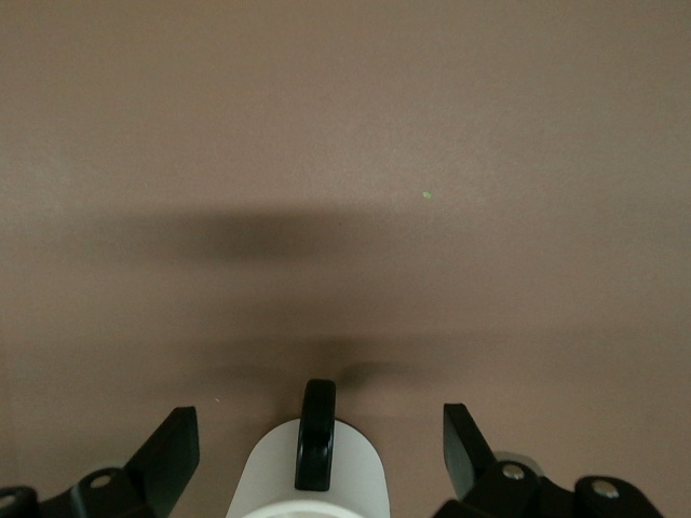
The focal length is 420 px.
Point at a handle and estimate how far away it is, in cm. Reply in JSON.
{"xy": [316, 448], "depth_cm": 19.4}
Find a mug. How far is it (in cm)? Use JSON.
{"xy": [314, 481], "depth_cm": 18.8}
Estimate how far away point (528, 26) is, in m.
0.233
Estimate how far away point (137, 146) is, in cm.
23.9
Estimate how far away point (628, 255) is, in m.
0.250
